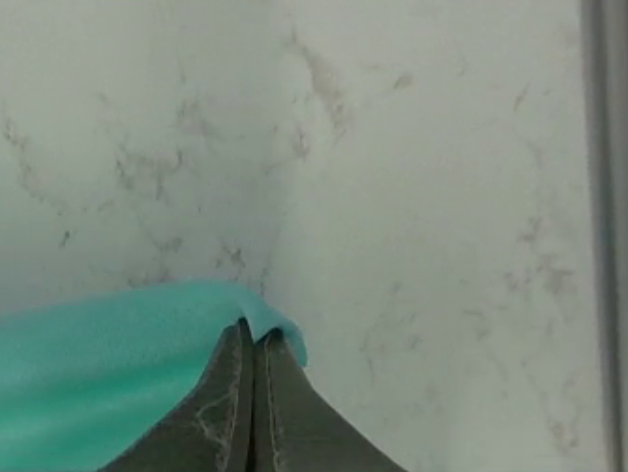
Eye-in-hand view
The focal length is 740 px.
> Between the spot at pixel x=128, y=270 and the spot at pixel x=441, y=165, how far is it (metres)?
about 0.196 metres
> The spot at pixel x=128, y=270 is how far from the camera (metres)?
about 0.418 metres
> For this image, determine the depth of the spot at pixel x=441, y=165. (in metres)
about 0.447 metres
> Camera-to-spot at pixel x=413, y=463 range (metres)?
about 0.416 metres
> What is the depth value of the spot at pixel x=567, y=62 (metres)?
about 0.466 metres
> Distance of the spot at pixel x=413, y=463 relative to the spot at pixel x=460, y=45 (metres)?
about 0.253 metres
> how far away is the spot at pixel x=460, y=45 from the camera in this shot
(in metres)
about 0.461 metres
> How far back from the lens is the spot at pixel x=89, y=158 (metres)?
about 0.427 metres
